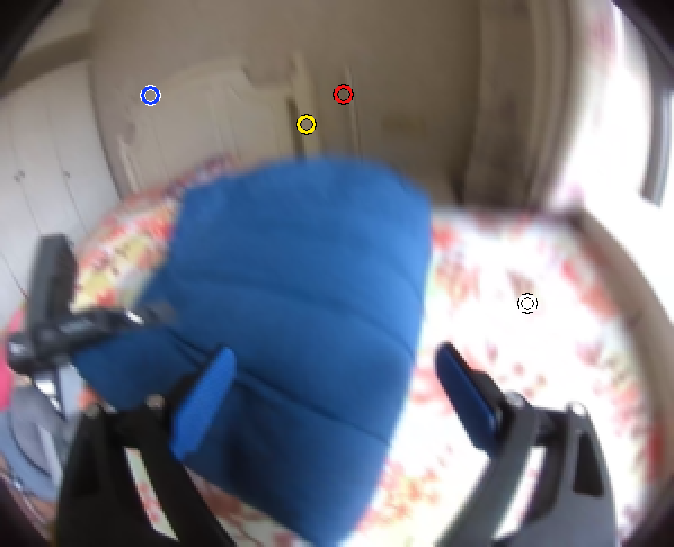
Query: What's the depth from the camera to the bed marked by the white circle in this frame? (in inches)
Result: 10.7 inches
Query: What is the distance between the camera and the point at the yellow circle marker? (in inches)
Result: 35.8 inches
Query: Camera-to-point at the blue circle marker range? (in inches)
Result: 36.5 inches
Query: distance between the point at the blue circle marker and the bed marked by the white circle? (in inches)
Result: 71.9 inches
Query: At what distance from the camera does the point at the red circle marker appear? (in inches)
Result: 32.8 inches
